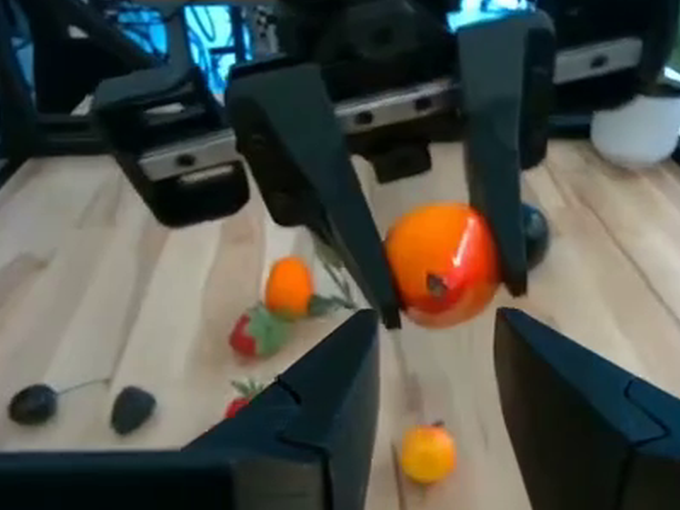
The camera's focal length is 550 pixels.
Input: Estimate the distance from the camera to pixel 488,476. (in centimeters)
Output: 30.5 cm
Input: Estimate the distance from the camera to pixel 355,128. (in centimeters)
Output: 18.1 cm
Input: Estimate the distance from the camera to pixel 5,50. (in centimeters)
Output: 57.8 cm
Input: Estimate the distance from the camera to pixel 237,241. (in centimeters)
Output: 49.9 cm
Input: Estimate the distance from the camera to pixel 535,430. (in centimeters)
Output: 8.4 cm
Input: Estimate the distance from the camera to pixel 5,417. (in centimeters)
Output: 35.7 cm
Input: Please tell me the depth of pixel 276,69 as seen from the camera. (in centimeters)
Output: 17.3 cm
